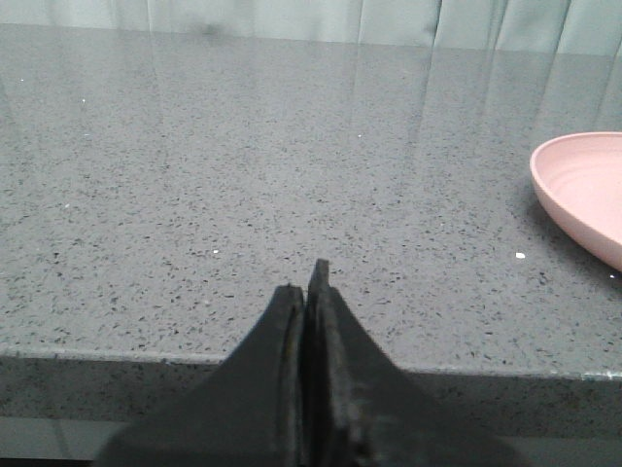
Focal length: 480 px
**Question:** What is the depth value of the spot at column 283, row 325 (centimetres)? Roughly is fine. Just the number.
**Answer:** 10

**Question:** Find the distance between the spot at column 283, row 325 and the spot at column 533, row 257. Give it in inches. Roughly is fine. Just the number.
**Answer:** 8

